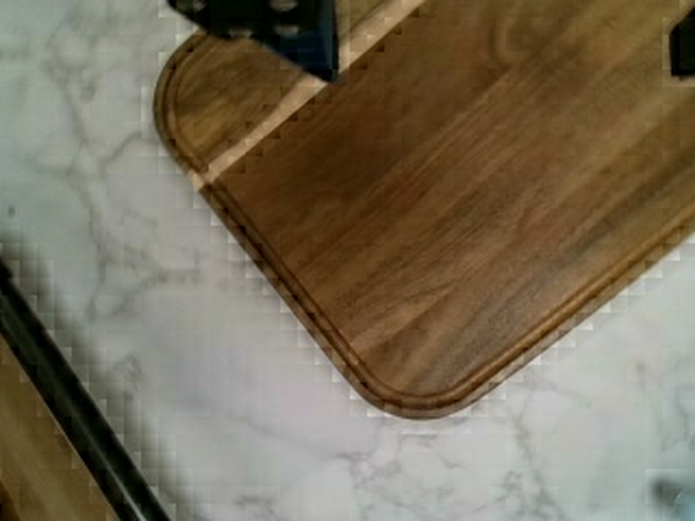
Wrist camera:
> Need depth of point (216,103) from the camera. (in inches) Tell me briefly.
The depth of point (216,103) is 18.0 inches.
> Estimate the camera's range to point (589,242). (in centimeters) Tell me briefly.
Along the camera's viewing axis, point (589,242) is 41.5 centimeters out.
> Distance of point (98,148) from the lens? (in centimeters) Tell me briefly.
Looking through the camera, point (98,148) is about 48.1 centimeters away.
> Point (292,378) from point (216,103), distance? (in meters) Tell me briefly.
From point (292,378) to point (216,103) it is 0.193 meters.
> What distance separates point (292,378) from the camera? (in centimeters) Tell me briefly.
The range from the camera to point (292,378) is 44.8 centimeters.
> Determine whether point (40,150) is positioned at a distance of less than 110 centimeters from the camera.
Yes
